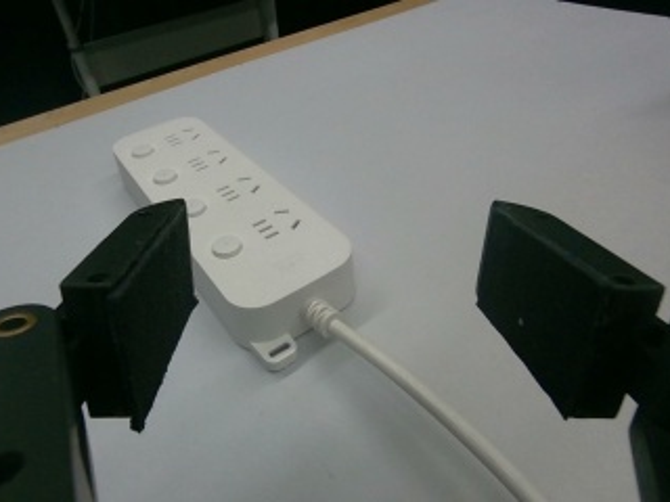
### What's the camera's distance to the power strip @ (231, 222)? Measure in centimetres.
23.8 cm

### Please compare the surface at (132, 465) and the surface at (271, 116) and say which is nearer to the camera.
the surface at (132, 465)

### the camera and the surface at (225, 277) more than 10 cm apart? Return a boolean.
true

